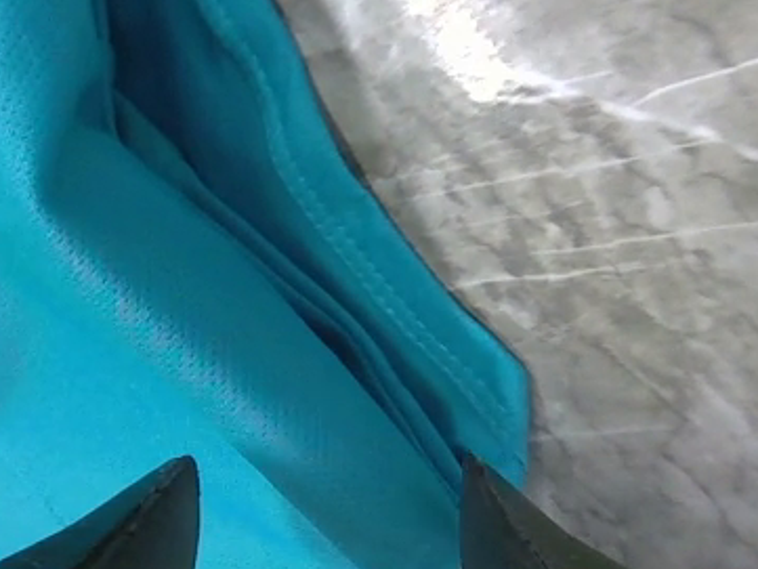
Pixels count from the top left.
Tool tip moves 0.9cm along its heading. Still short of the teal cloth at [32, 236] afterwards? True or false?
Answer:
true
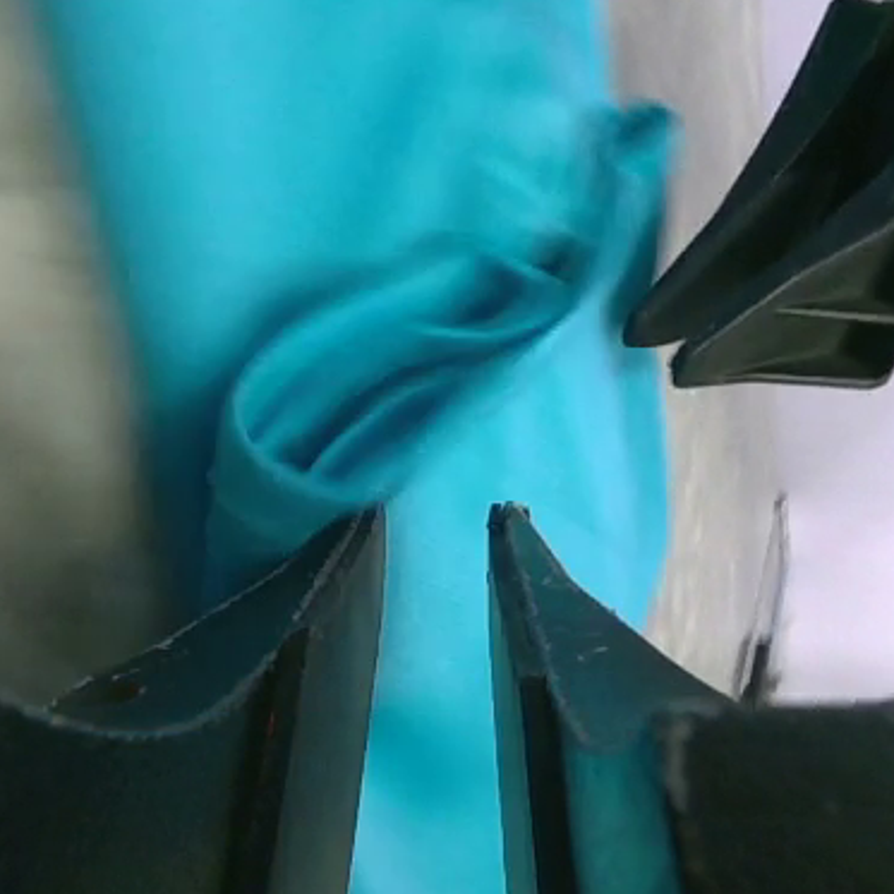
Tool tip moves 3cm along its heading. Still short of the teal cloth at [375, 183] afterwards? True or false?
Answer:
true
